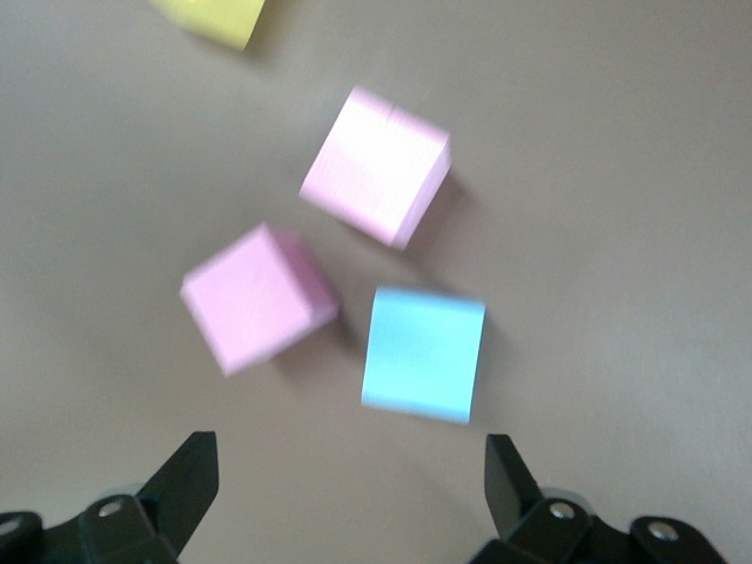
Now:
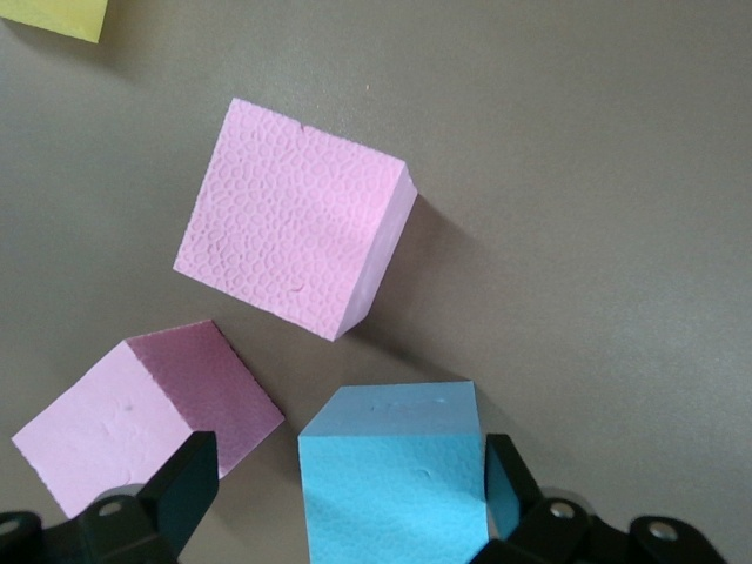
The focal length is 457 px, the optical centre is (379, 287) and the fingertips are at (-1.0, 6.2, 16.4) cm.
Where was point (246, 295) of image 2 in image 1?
[344, 206]
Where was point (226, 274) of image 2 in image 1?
[334, 192]
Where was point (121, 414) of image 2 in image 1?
[255, 275]
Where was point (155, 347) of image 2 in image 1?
[278, 235]
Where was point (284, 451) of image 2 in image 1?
[339, 332]
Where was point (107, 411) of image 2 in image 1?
[246, 271]
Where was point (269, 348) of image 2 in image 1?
[337, 259]
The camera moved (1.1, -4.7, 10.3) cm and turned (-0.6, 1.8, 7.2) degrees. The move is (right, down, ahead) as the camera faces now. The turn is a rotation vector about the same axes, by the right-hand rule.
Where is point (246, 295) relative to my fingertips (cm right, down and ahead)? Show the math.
Match in image 1: (344, 206)
Lens distortion: small
Without the rotation = (344, 206) rotated by (0.6, -1.8, -7.2) degrees = (319, 207)
Disparity in y = 207 − 295 = -88 px
Pixels from centre = 207 − 287 = -80 px
Depth = (focal length × move down − pixels from centre × move ahead) / disparity = (457 × (-4.7) − (-80) × 10.3) / (-88) = (-2147.9 − (-824)) / (-88) = -1323.9 / (-88) = 15.0 cm
Right of the camera = (x − centre x) × depth / focal length = (246 − 379) × 15.0 / 457 = -4.4 cm
Down from the camera = (y − centre y) × depth / focal length = (295 − 287) × 15.0 / 457 = 0.3 cm
From the fingertips = (right, down, depth) − fingertips = (-4.4, 0.3, 15.0) − (-1.0, 6.2, 16.4) = (-3.4, -5.9, -1.4) cm
Between the fingers? no
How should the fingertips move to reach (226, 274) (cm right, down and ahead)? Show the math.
Match in image 1: (334, 192)
Lens distortion: small
Without the rotation = (334, 192) rotated by (0.6, -1.8, -7.2) degrees = (307, 194)
Disparity in x = 307 − 226 = 81 px
Pixels from centre = 307 − 379 = -72 px
Depth = (focal length × move right − pixels from centre × move ahead) / disparity = (457 × 1.1 − (-72) × 10.3) / 81 = (502.7 − (-741.6)) / 81 = 1244.3 / 81 = 15.4 cm
Right of the camera = (x − centre x) × depth / focal length = (226 − 379) × 15.4 / 457 = -5.2 cm
Down from the camera = (y − centre y) × depth / focal length = (274 − 287) × 15.4 / 457 = -0.4 cm
From the fingertips = (right, down, depth) − fingertips = (-5.2, -0.4, 15.4) − (-1.0, 6.2, 16.4) = (-4.2, -6.6, -1.0) cm
Between the fingers? no
